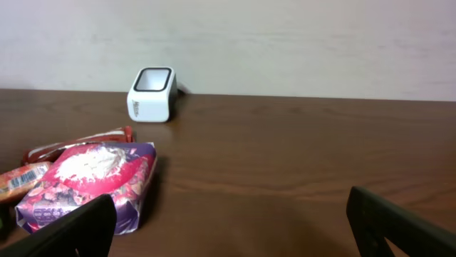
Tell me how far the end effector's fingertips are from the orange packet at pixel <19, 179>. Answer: Approximately 331 millimetres.
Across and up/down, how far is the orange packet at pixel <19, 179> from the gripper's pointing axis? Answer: 265 millimetres to the left, 111 millimetres down.
